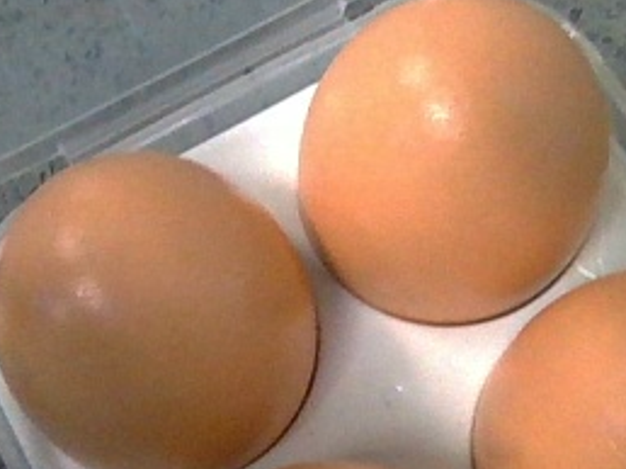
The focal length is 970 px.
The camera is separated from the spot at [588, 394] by 10.5 centimeters.
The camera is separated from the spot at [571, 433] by 10.6 centimeters.
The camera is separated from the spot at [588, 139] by 12.6 centimeters.
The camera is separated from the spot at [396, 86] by 12.1 centimeters.
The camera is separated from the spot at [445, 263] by 12.5 centimeters.
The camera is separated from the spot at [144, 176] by 11.7 centimeters.
